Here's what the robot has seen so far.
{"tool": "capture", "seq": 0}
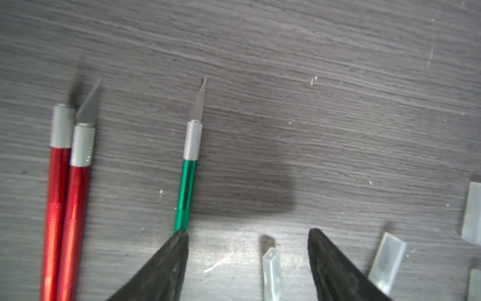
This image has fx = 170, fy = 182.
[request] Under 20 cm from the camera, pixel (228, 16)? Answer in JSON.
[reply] {"value": true}
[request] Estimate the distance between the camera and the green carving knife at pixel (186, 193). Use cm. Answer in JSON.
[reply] {"value_cm": 9.6}
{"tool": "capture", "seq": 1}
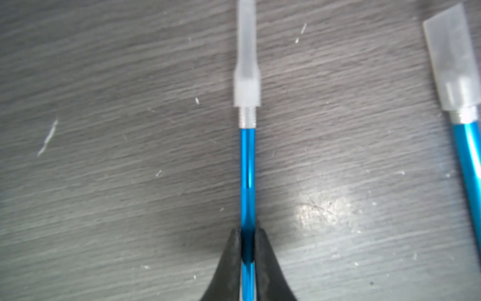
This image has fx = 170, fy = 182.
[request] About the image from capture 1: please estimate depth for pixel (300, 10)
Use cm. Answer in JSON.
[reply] {"value_cm": 7.5}
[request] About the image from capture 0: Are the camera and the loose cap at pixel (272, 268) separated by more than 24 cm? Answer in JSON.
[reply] {"value": false}
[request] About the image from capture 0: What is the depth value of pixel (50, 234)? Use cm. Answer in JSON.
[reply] {"value_cm": 9.0}
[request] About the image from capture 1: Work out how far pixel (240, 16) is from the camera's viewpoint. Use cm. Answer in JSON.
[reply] {"value_cm": 7.5}
